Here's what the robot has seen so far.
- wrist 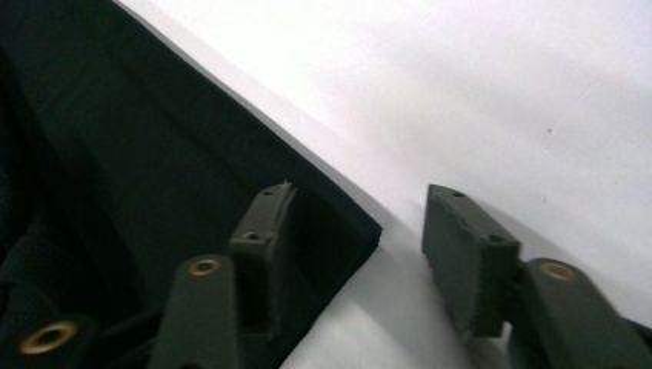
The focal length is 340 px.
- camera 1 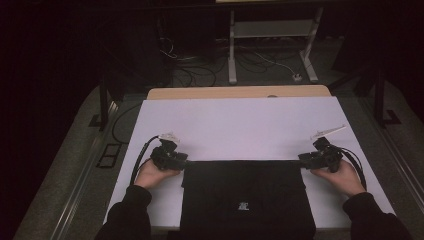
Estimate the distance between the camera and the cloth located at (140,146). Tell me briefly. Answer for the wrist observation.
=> Approximately 153 mm.
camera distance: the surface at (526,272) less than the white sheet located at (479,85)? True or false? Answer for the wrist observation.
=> True.
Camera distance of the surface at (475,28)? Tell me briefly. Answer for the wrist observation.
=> Roughly 131 mm.
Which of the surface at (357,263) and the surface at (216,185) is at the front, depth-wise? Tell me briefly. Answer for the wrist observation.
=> It's the surface at (357,263).
